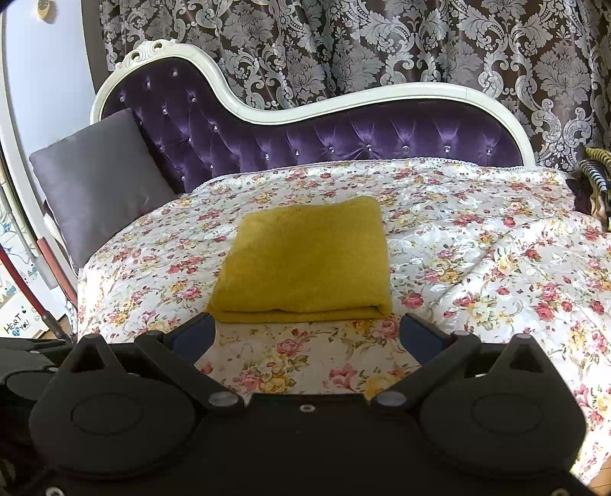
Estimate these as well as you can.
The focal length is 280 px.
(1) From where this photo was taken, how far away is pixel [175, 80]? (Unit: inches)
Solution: 27.3
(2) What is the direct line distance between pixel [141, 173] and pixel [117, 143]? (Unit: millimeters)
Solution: 119
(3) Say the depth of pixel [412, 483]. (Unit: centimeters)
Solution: 3.3
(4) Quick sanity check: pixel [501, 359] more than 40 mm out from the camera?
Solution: yes
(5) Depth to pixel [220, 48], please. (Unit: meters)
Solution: 0.635
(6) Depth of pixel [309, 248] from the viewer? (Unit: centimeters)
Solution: 33.4
